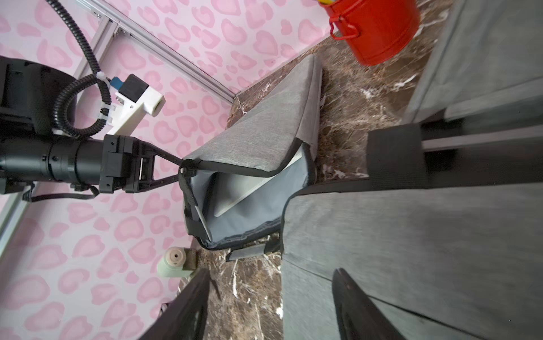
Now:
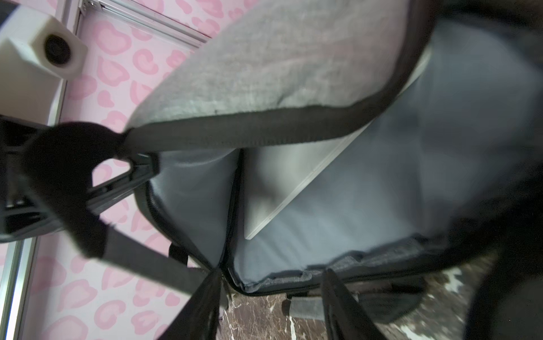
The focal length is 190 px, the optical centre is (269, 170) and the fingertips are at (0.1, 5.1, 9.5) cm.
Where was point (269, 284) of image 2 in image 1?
[223, 243]
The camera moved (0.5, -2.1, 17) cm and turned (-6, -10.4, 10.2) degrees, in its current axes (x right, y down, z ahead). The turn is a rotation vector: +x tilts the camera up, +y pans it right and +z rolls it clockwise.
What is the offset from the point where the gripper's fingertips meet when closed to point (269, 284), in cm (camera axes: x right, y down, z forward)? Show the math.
Same point in image 1: (223, 243)
Lens distortion: small
Without the rotation = (223, 243) rotated by (6, 10.4, -10.2) degrees = (270, 223)
Shift in y = 223 - 284 = -61 px
Pixels from centre = 223 - 170 = 53 px
Depth = (focal length * move down - pixels from centre * move ahead) / shift = (190 * (-2.1) - 53 * 17) / (-61) = (-399 - 901) / (-61) = -1300 / (-61) = 21.3 cm
Right of the camera: about 0.0 cm
Down from the camera: about 11.9 cm
From the fingertips = (right, down, depth) - fingertips = (0.0, 11.9, 21.3) - (0.1, 5.1, 9.5) = (-0.1, 6.8, 11.8) cm
Between the fingers? no
